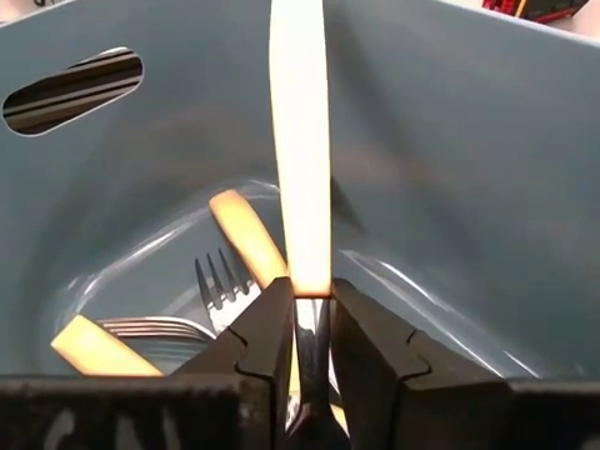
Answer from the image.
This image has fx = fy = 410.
**how far till the fingertips are even with the teal bin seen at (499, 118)
(Unit: inches)**
1.6

**lateral/vertical alignment correction for the teal bin
(Unit: inches) Positive means right and down.**
[+2.5, -1.7]

